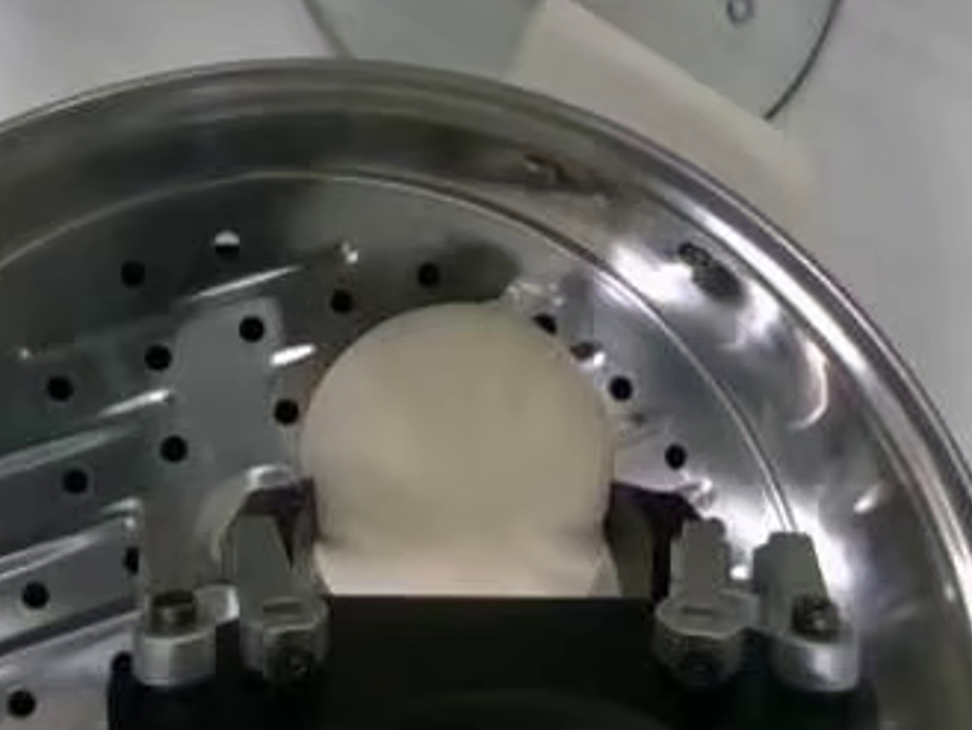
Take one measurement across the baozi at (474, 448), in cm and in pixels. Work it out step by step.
Physical size ≈ 7.8 cm
Endpoints: (299, 445), (612, 451)
Size in pixels = √((612 - 299)² + (451 - 445)²) = 313 px
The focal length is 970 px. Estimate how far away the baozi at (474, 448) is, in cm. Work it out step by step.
Distance from the camera = focal length · physical size / size in pixels = 970 · 7.8 / 313 = 24.2 cm
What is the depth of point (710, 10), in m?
0.44
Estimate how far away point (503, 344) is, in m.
0.24
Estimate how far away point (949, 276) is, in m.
0.47
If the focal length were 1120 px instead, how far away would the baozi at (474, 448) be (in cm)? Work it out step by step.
Distance from the camera = focal length · physical size / size in pixels = 1120 · 7.8 / 313 = 27.9 cm
